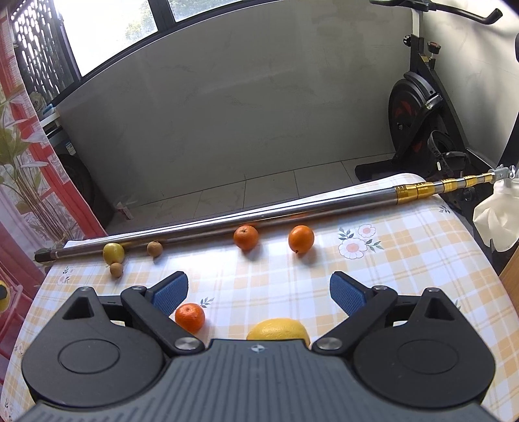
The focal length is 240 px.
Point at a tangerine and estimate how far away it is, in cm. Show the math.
Position in the image: (301, 238)
Opposite edges: (301, 225), (301, 253)
Size in the image = 253 - 225 = 28 px
Actual size ≈ 3.7 cm
Distance from the camera = focal length · actual size / size in the image = 240 · 3.7 / 28 = 31.7 cm
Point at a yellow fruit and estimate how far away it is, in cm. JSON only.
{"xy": [112, 251], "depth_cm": 39.5}
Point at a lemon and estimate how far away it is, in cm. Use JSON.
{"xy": [276, 328], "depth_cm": 20.2}
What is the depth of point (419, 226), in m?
0.296
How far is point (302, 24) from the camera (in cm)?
89.2
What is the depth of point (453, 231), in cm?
26.7
